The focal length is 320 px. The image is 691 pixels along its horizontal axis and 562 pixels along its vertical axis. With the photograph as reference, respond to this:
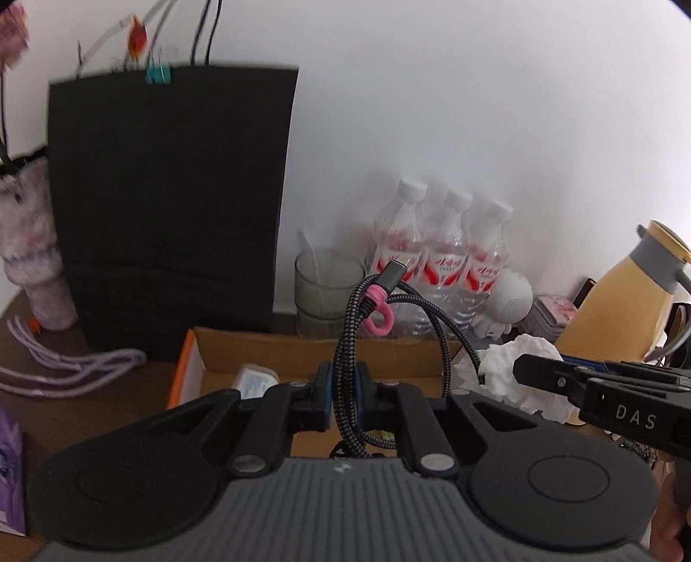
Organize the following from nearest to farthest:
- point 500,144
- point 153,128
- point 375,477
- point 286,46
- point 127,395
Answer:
1. point 375,477
2. point 153,128
3. point 286,46
4. point 127,395
5. point 500,144

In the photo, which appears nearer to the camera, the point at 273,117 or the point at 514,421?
the point at 514,421

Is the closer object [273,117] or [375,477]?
[375,477]

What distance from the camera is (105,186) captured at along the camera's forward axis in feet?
0.749

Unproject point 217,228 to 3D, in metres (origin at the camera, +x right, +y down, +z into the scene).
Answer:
(-0.112, -0.053, 0.266)

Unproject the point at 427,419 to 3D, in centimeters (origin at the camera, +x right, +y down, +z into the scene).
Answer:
(2.2, 3.4, 7.8)

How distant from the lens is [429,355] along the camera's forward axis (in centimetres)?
39.1

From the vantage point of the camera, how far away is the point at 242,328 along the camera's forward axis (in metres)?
0.338

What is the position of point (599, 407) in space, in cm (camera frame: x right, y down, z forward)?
(11.2, 5.2, 10.2)

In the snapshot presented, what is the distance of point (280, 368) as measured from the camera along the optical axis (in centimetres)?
36.7

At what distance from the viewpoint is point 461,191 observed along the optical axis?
36.4cm

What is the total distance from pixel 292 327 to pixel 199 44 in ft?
1.262

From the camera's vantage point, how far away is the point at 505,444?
0.202ft

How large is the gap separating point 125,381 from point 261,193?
0.919 ft

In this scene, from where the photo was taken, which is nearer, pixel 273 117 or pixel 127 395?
pixel 273 117

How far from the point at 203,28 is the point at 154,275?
27.1cm

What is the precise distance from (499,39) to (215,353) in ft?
1.644

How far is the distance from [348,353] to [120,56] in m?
0.351

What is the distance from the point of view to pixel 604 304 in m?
0.327

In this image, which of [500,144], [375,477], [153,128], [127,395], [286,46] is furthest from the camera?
[500,144]

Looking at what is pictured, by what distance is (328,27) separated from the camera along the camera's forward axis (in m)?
0.255

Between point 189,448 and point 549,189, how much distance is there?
51.0 centimetres

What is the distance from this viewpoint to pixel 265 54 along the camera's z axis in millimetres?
266
